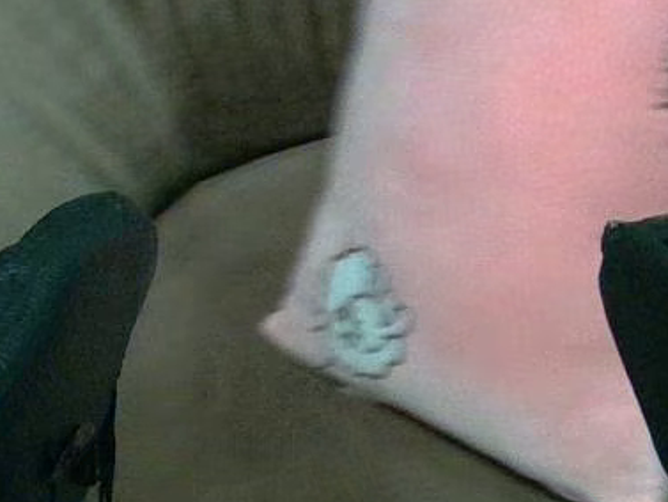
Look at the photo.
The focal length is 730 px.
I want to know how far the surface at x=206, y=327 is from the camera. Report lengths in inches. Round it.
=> approx. 23 in
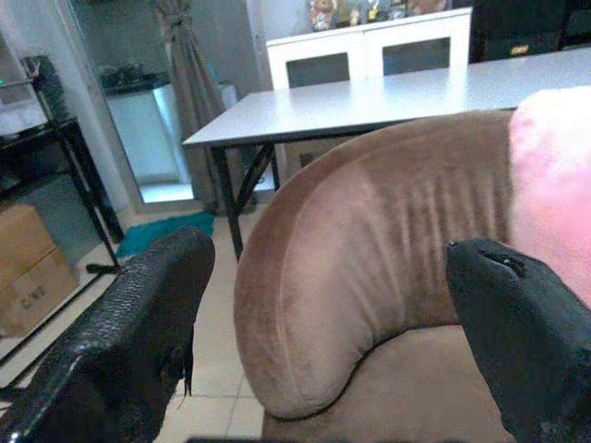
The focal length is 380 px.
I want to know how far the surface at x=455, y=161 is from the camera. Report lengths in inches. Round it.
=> approx. 27 in
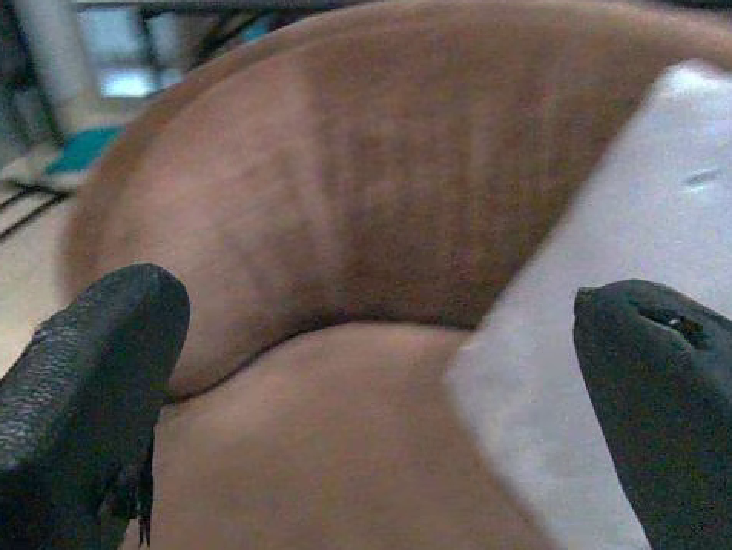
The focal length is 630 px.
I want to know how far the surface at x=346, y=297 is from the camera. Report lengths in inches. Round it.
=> approx. 32 in
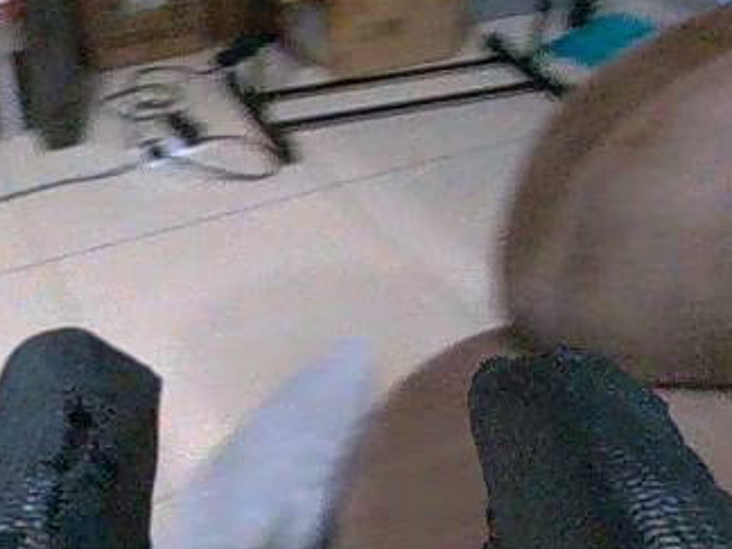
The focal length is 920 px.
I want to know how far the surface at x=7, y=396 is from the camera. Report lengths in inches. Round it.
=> approx. 3 in
